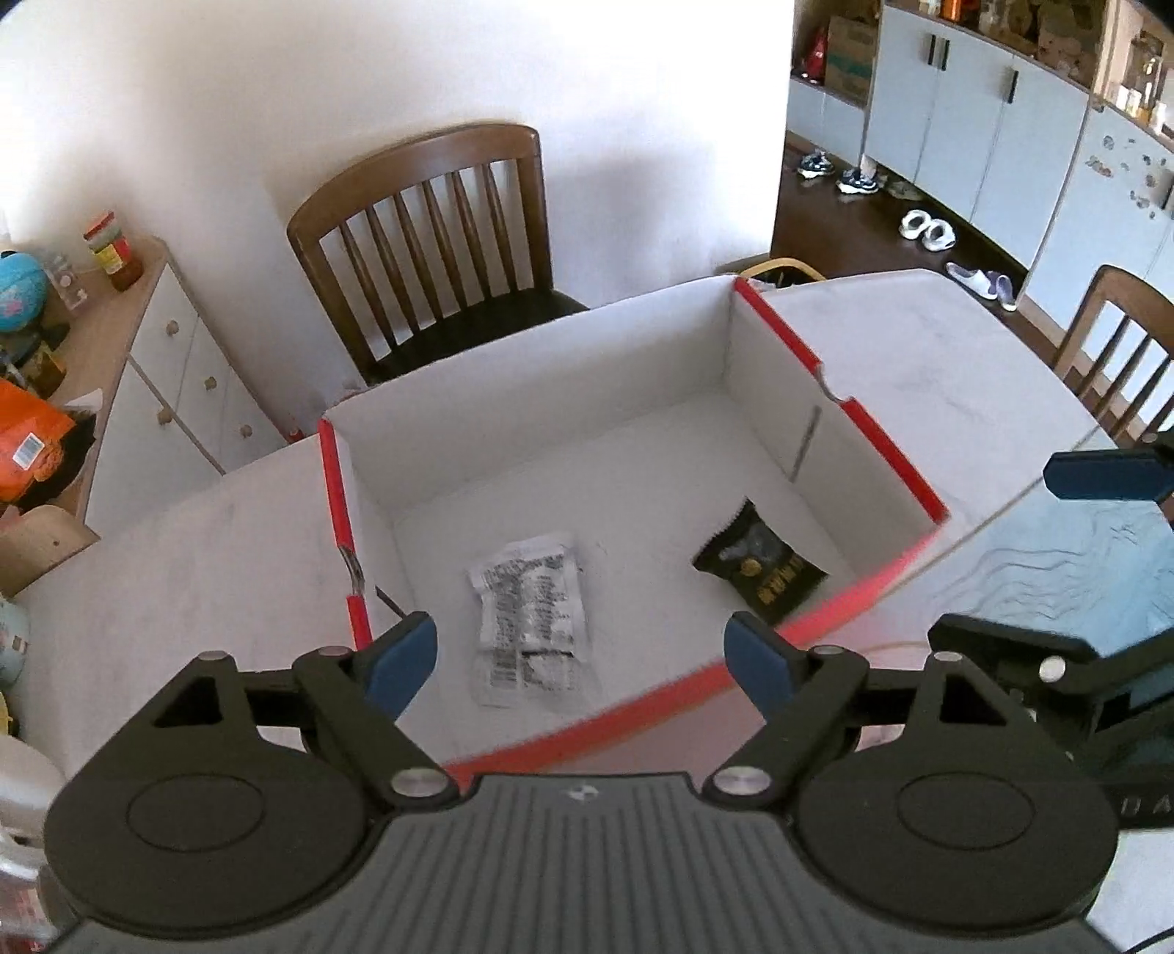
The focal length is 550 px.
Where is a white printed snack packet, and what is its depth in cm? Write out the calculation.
Position in the image: (532, 643)
Endpoints: (481, 624), (585, 621)
Size in the image = √((585 − 481)² + (624 − 621)²) = 104 px
Real size ≈ 6.1 cm
Distance = focal length × real size ÷ size in the image = 550 × 6.1 ÷ 104 = 32.3 cm
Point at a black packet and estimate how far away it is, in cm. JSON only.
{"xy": [748, 555], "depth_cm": 30.3}
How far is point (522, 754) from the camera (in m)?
0.191
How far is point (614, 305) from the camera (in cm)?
31.4
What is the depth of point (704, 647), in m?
0.307
